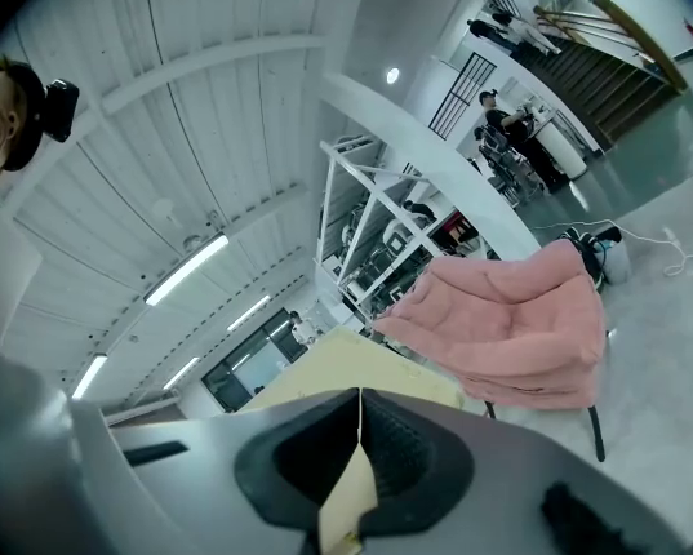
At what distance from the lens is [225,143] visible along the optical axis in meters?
1.566

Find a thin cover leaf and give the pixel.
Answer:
(352, 478)

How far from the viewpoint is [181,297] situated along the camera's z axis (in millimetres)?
2637

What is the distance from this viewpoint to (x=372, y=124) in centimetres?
139.8

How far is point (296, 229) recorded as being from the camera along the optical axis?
3907 millimetres

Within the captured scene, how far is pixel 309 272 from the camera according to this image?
17.882 ft

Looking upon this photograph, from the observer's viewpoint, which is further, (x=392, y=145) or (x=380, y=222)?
(x=380, y=222)

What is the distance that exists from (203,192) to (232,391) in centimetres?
477.6

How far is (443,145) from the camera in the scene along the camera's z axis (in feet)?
3.961

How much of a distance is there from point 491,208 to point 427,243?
1.873 ft

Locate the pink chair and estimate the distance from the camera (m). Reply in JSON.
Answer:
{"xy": [511, 320], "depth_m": 0.710}

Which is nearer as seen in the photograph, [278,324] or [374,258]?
[374,258]

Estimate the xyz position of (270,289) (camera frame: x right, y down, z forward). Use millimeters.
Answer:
(-1861, 283, 4628)

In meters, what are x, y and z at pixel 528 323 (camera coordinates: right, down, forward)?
(0.765, 0.181, 0.614)

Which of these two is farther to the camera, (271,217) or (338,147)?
(271,217)

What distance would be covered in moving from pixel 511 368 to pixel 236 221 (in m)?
3.032

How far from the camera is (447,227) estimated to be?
80.28 inches

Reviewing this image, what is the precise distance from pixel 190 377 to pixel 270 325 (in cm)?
262.4

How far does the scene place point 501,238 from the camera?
3.732 feet
